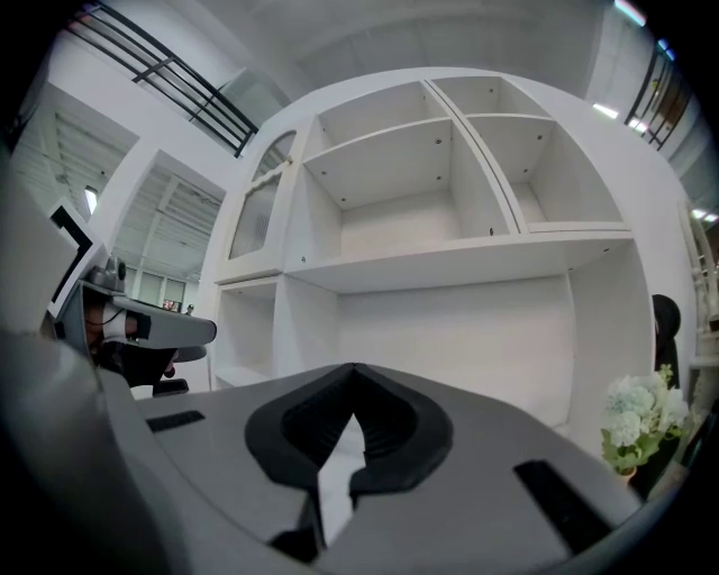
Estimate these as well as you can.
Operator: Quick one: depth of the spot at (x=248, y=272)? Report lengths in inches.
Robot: 14.0
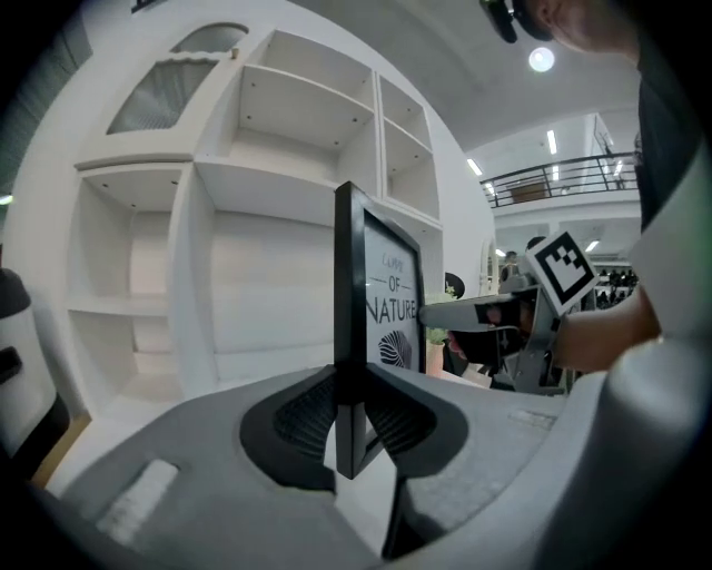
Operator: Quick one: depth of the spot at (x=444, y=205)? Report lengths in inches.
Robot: 40.8
